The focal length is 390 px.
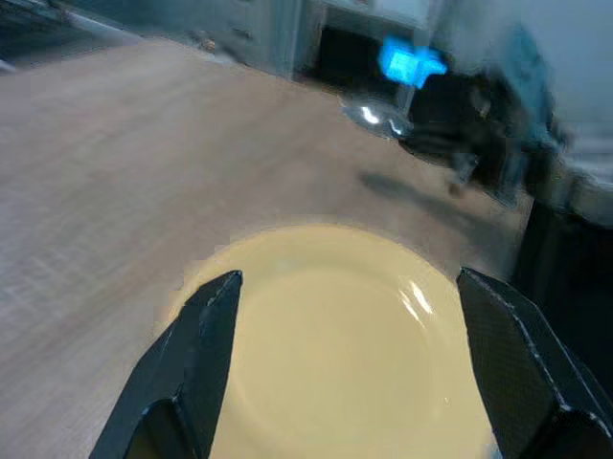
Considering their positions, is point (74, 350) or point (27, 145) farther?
point (27, 145)

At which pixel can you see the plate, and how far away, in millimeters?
(335,354), 236 millimeters

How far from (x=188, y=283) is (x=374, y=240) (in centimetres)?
14.0

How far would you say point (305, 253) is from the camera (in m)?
0.288

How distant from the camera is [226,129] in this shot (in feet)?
1.430

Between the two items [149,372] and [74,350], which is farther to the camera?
[74,350]

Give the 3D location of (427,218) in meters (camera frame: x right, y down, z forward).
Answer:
(0.106, -0.008, 0.353)

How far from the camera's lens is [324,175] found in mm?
389

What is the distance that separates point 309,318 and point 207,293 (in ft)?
0.552

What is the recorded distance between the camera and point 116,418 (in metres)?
0.067

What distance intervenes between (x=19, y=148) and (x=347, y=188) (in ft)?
1.007

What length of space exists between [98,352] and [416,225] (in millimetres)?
257

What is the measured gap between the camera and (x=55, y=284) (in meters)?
0.254

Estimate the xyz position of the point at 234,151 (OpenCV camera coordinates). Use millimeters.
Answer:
(-78, -78, 403)

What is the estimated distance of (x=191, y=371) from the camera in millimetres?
70

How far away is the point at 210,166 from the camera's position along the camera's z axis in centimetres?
37.6

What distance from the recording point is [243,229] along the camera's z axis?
312 millimetres

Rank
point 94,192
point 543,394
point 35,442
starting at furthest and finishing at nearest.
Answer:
point 94,192, point 35,442, point 543,394
